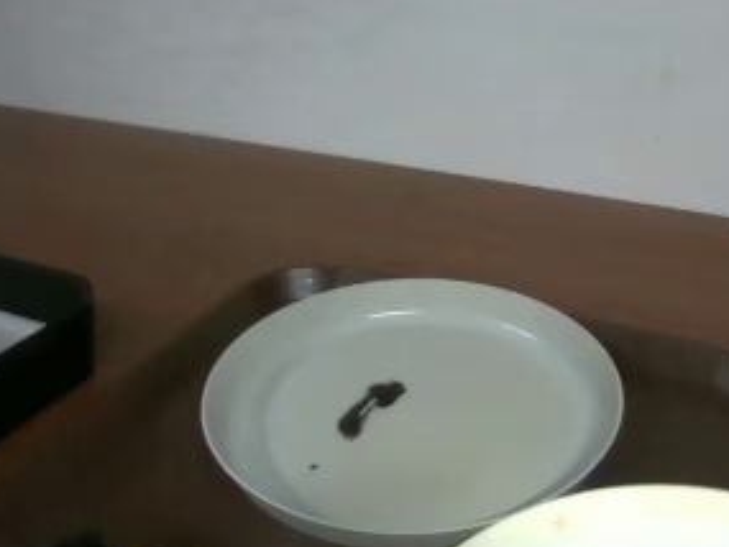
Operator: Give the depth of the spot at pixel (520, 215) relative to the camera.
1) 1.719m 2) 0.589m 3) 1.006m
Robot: 2)
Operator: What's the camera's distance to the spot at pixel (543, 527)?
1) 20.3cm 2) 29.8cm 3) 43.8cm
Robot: 2)
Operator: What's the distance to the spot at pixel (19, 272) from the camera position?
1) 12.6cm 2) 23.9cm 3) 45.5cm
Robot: 3)
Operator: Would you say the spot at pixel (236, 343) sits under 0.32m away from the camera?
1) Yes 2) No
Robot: 2)
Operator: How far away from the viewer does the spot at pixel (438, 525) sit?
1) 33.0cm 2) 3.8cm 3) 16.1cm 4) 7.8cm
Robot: 1)
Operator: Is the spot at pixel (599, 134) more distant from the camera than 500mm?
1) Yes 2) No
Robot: 1)
